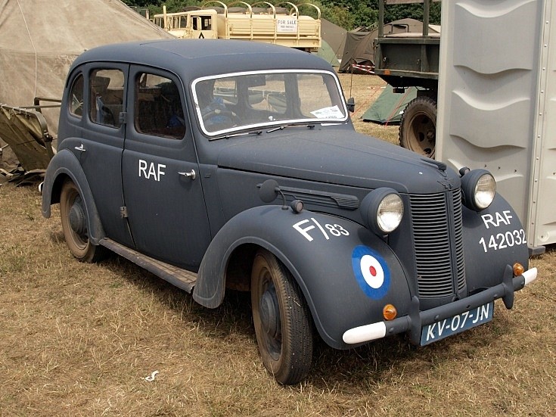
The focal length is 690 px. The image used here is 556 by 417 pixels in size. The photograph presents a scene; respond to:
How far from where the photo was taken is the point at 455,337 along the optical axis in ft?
13.6

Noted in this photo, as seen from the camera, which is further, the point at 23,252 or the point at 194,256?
the point at 23,252

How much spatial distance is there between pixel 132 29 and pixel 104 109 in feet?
17.7

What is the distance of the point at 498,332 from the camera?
165 inches

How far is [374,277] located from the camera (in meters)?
3.27

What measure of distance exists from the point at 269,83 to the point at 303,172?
0.96m

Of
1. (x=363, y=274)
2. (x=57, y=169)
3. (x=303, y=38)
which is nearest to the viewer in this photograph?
(x=363, y=274)

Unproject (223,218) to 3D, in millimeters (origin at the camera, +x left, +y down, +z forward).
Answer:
(322, 58, 4074)

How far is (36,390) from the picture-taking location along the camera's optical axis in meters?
3.61

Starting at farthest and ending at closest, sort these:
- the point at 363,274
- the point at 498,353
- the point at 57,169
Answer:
the point at 57,169 > the point at 498,353 > the point at 363,274

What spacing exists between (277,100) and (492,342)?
200cm

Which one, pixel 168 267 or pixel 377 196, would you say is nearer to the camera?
pixel 377 196

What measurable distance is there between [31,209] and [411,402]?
530 centimetres

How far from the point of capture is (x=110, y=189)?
4922 mm

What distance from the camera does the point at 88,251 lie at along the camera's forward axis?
5.53 meters

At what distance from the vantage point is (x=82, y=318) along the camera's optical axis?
4559 millimetres

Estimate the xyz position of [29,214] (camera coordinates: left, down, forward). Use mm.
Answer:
(2590, 63, 7195)

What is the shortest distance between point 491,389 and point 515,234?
890 mm

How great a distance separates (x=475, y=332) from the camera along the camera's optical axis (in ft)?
13.8

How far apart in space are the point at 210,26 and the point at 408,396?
20109 mm

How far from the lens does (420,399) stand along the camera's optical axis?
3438 millimetres

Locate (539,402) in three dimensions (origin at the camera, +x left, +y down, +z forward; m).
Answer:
(-1.29, 0.96, 3.40)
